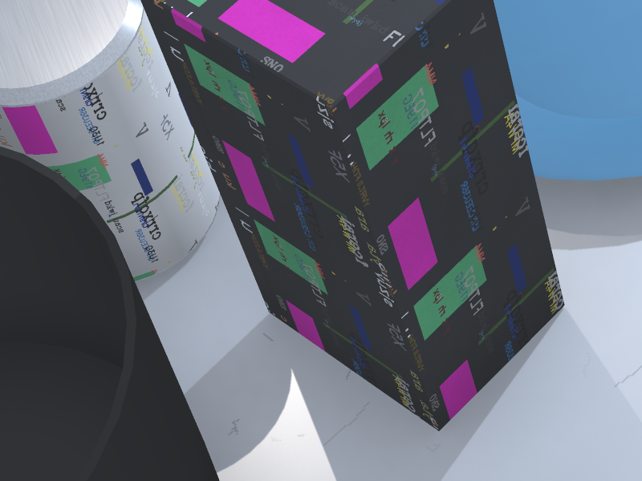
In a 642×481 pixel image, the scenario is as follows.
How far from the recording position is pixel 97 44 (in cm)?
72.8

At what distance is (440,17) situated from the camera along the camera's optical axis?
0.623 meters

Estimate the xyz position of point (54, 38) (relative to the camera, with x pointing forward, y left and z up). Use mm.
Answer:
(735, 90, 69)

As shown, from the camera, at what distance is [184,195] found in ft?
2.582

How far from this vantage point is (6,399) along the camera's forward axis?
0.780 metres

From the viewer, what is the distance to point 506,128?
67.5cm

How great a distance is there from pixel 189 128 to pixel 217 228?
1.85 inches

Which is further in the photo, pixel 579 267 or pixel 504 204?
pixel 579 267

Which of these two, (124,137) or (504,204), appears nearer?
(504,204)

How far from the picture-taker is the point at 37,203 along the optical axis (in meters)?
0.712

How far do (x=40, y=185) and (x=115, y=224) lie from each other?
7.9cm

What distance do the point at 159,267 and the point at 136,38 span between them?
0.102 m

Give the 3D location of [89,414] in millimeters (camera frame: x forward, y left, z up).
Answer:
(767, 82, -62)

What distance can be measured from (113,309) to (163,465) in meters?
0.091

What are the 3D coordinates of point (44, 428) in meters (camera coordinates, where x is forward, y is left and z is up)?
(0.768, 0.098, -0.067)

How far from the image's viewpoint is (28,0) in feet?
2.461

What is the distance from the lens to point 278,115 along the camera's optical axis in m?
0.641

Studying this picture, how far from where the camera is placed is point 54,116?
72.9 centimetres

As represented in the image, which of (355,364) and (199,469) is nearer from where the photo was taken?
(199,469)

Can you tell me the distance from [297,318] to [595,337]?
10.5cm

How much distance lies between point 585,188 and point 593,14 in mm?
83
